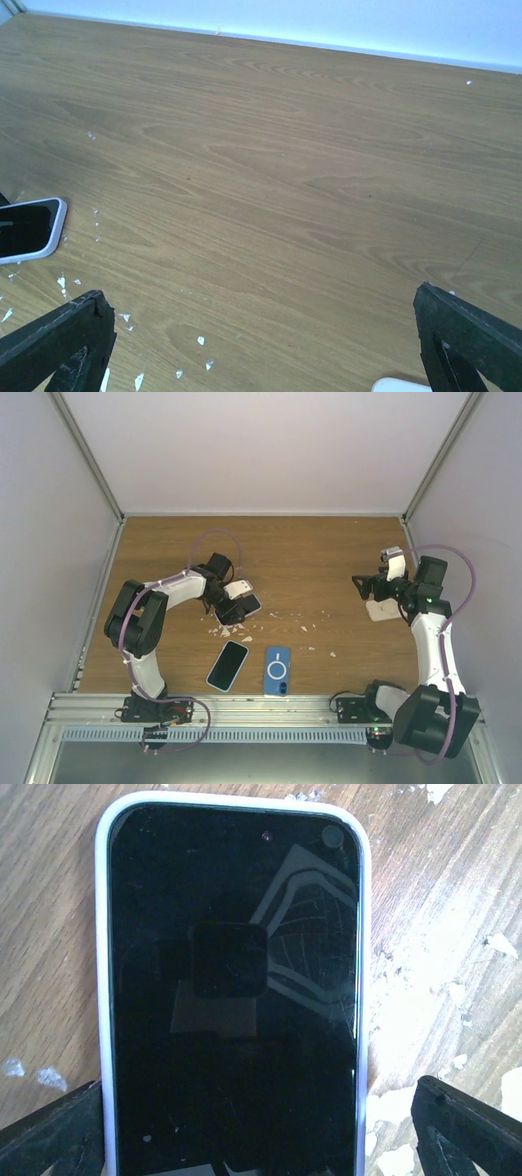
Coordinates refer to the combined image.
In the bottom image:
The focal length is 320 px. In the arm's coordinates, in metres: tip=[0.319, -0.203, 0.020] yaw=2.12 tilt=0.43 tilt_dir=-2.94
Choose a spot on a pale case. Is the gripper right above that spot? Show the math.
Pale case: pixel (103, 988)
Where the gripper would land: (259, 1092)
Offset right in the picture ~ -0.044 m
Offset up in the picture ~ 0.034 m
Picture right, in the arm's axes = (cos(yaw), sin(yaw)) = (cos(2.12), sin(2.12)) = (-0.522, 0.853)
Picture up, in the arm's axes = (-sin(yaw), cos(yaw)) = (-0.853, -0.522)
Move = offset right * picture right + offset up * picture up = -0.044 * (-0.522, 0.853) + 0.034 * (-0.853, -0.522) = (-0.006, -0.055) m
New position = tip + move = (0.319, -0.203) + (-0.006, -0.055) = (0.313, -0.258) m
Length of the move = sqrt((-0.006)**2 + (-0.055)**2) = 0.055 m
Lined up (within 0.02 m)? 0.055 >= 0.02, so no
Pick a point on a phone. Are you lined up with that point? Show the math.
Phone: pixel (232, 988)
Where the gripper would land: (259, 1092)
Offset right in the picture ~ -0.008 m
Offset up in the picture ~ 0.033 m
Picture right, in the arm's axes = (cos(yaw), sin(yaw)) = (cos(2.12), sin(2.12)) = (-0.522, 0.853)
Picture up, in the arm's axes = (-sin(yaw), cos(yaw)) = (-0.853, -0.522)
Move = offset right * picture right + offset up * picture up = -0.008 * (-0.522, 0.853) + 0.033 * (-0.853, -0.522) = (-0.024, -0.024) m
New position = tip + move = (0.319, -0.203) + (-0.024, -0.024) = (0.295, -0.227) m
Length of the move = sqrt((-0.024)**2 + (-0.024)**2) = 0.034 m
Lined up (within 0.02 m)? 0.034 >= 0.02, so no
